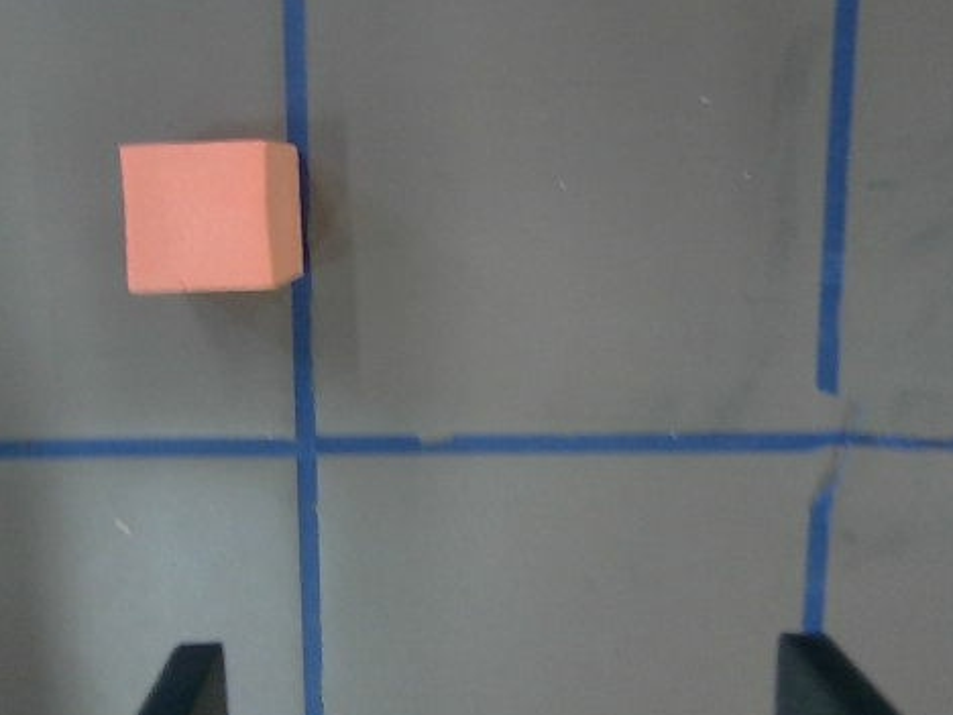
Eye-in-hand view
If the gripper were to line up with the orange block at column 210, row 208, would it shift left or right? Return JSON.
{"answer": "left"}
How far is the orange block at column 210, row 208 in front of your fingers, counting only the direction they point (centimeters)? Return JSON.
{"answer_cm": 22.3}
